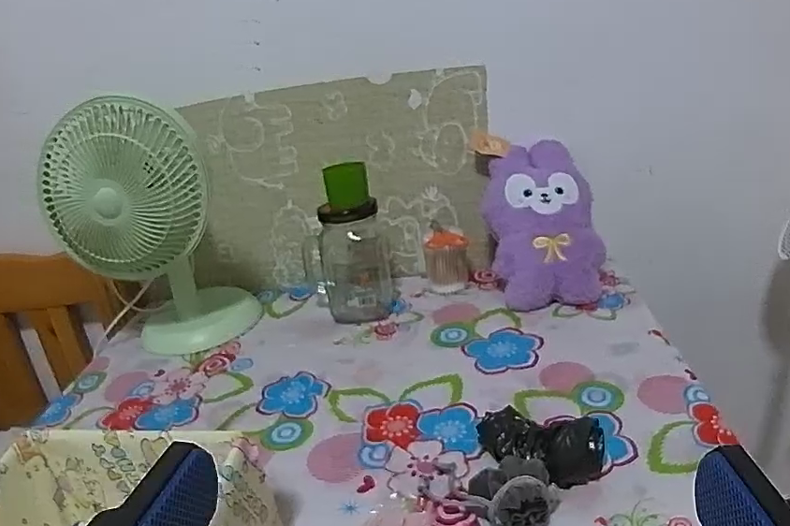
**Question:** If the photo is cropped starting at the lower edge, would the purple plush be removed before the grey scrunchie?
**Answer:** no

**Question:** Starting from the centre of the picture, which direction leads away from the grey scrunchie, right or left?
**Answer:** left

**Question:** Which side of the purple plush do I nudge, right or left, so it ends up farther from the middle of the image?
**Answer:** left

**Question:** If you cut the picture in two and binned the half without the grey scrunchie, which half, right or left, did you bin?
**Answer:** left

